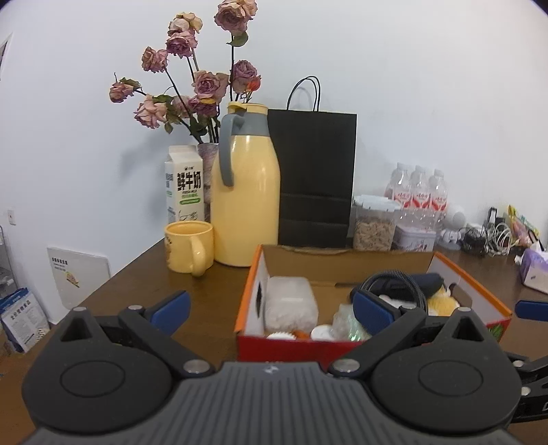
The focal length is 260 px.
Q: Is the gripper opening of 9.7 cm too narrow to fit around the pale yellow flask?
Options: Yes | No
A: Yes
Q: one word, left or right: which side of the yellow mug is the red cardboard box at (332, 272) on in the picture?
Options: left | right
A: right
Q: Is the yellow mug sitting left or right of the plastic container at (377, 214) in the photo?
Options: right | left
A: left
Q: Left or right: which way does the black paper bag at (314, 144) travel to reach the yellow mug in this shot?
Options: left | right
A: left
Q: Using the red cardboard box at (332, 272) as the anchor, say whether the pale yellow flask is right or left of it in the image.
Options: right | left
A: left
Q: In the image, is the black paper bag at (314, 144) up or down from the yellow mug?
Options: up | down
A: up
